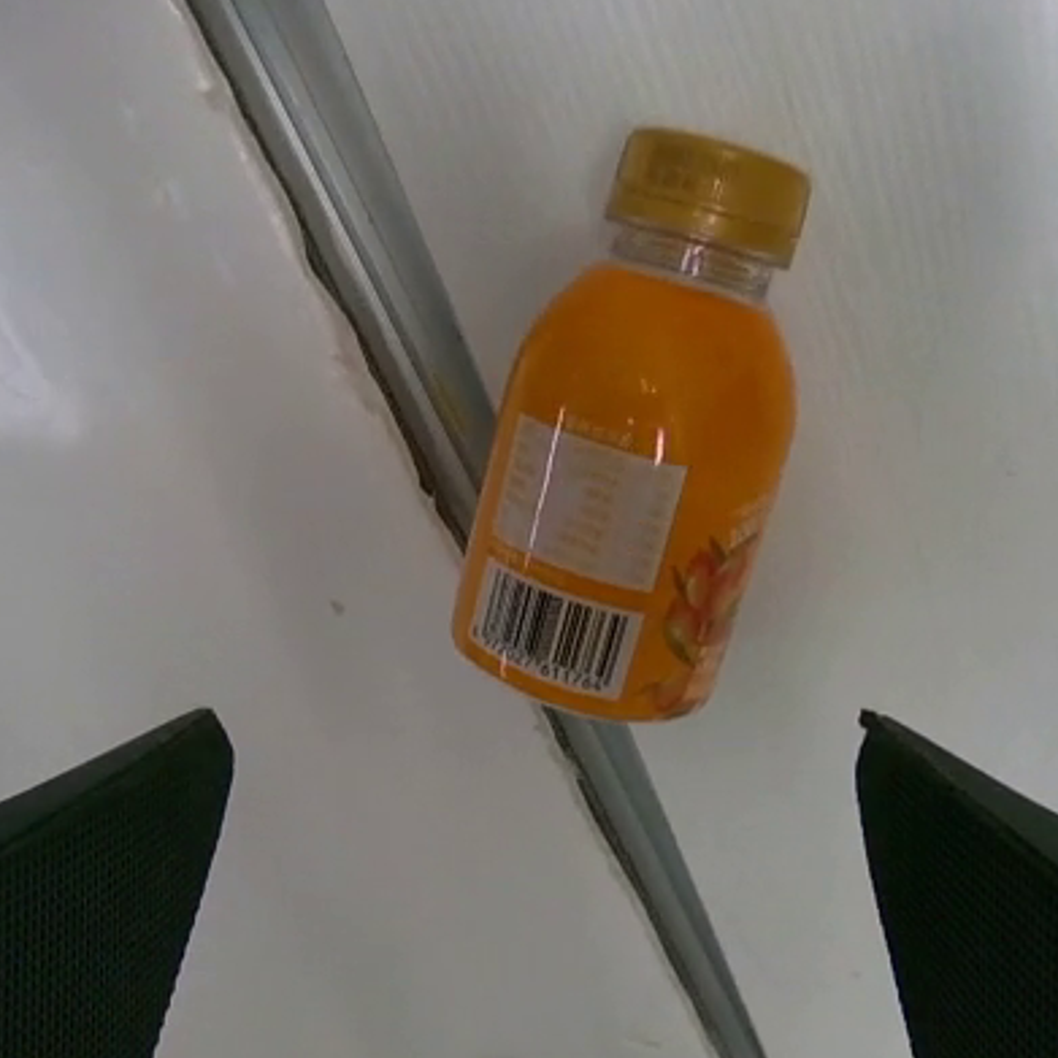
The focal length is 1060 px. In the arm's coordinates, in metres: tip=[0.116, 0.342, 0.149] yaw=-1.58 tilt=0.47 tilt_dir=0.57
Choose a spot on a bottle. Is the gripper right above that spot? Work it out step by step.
Bottle: at (626, 474)
Where the gripper would land: (649, 533)
Gap right in the image ≈ -0.006 m
Gap up in the image ≈ 0.011 m
Image right, in the arm's axes = (cos(yaw), sin(yaw)) = (cos(-1.58), sin(-1.58)) = (-0.009, -1.000)
Image up, in the arm's axes = (-sin(yaw), cos(yaw)) = (1.000, -0.009)
Move = gap right * image right + gap up * image up = -0.006 * (-0.009, -1.000) + 0.011 * (1.000, -0.009) = (0.011, 0.006) m
Target = tip + move = (0.116, 0.342) + (0.011, 0.006) = (0.127, 0.348) m
Length of the move = sqrt(0.011^2 + 0.006^2) = 0.013 m
Lined up (within 0.02 m)? 0.013 < 0.02, so yes
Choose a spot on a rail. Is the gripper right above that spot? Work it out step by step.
Rail: at (328, 244)
Where the gripper would land: (649, 533)
Gap right in the image ≈ -0.099 m
Gap up in the image ≈ 0.038 m
Image right, in the arm's axes = (cos(yaw), sin(yaw)) = (cos(-1.58), sin(-1.58)) = (-0.009, -1.000)
Image up, in the arm's axes = (-sin(yaw), cos(yaw)) = (1.000, -0.009)
Move = gap right * image right + gap up * image up = -0.099 * (-0.009, -1.000) + 0.038 * (1.000, -0.009) = (0.039, 0.099) m
Target = tip + move = (0.116, 0.342) + (0.039, 0.099) = (0.155, 0.441) m
Length of the move = sqrt(0.039^2 + 0.099^2) = 0.106 m
Lined up (within 0.02 m)? 0.106 >= 0.02, so no
